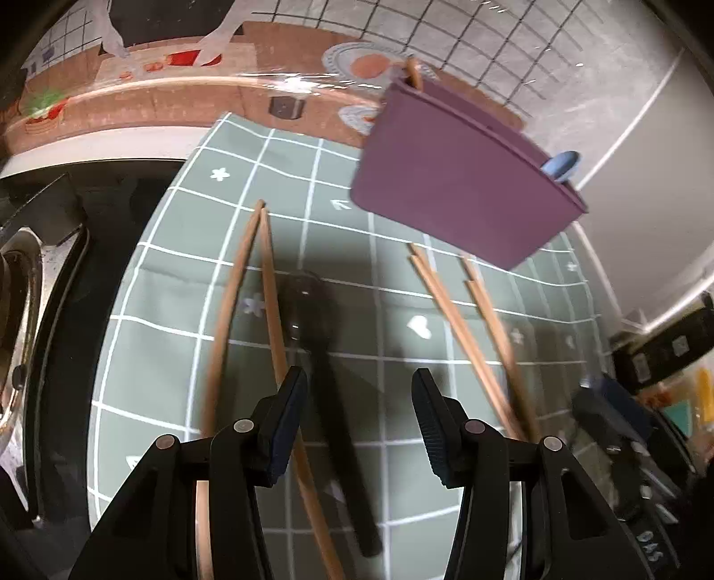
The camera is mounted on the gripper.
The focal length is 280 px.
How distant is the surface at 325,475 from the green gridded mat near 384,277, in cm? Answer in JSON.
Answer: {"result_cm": 12.6}
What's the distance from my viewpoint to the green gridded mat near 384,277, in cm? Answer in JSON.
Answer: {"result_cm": 18.2}
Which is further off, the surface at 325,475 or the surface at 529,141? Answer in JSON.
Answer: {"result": "surface at 529,141"}
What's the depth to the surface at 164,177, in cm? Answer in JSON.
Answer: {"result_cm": 15.5}
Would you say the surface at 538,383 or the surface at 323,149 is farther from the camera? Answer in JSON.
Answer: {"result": "surface at 323,149"}
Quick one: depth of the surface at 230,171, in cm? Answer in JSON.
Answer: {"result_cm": 17.4}
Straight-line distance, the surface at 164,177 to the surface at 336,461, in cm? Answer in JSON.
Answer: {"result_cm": 22.4}
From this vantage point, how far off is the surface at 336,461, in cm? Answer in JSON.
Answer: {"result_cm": 11.7}
